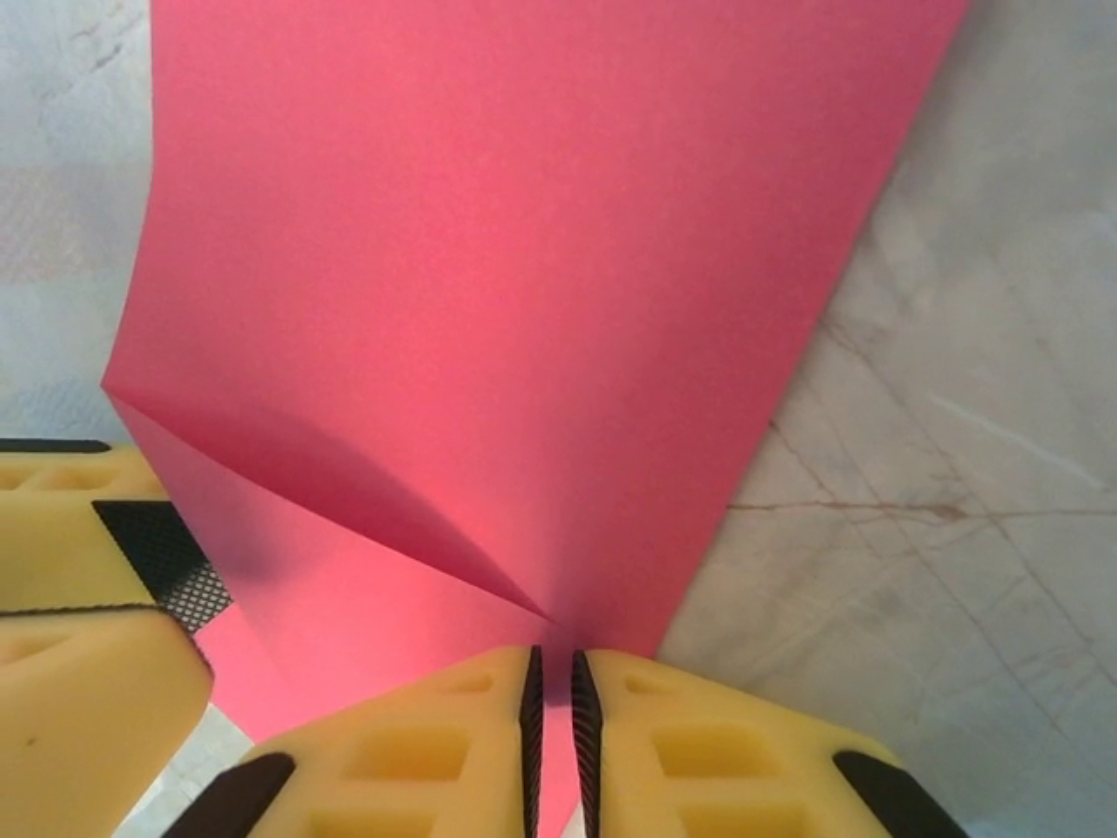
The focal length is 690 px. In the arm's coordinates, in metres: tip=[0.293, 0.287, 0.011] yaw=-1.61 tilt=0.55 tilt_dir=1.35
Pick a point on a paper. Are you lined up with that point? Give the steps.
Paper: at (491, 266)
Where the gripper would land: (565, 675)
Gap right in the picture ≈ -0.009 m
Gap up in the picture ≈ 0.054 m
Picture right, in the arm's axes = (cos(yaw), sin(yaw)) = (cos(-1.61), sin(-1.61)) = (-0.039, -0.999)
Picture up, in the arm's axes = (-sin(yaw), cos(yaw)) = (0.999, -0.039)
Move = gap right · picture right + gap up · picture up = -0.009 · (-0.039, -0.999) + 0.054 · (0.999, -0.039) = (0.054, 0.007) m
New position = tip + move = (0.293, 0.287) + (0.054, 0.007) = (0.347, 0.294) m
Distance to move = √(0.054² + 0.007²) = 0.054 m
Lined up (within 0.02 m)? 0.054 ≥ 0.02, so no
